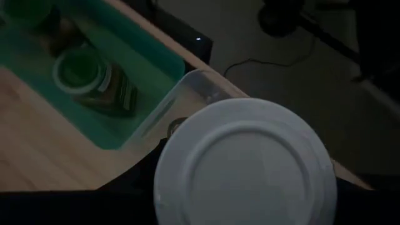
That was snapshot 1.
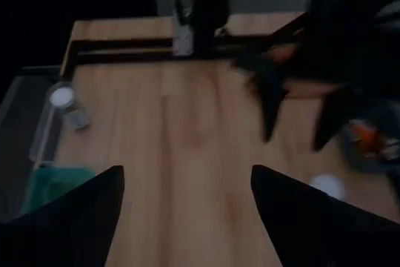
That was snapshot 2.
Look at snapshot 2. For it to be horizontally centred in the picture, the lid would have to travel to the right.
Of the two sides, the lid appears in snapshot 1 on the left.
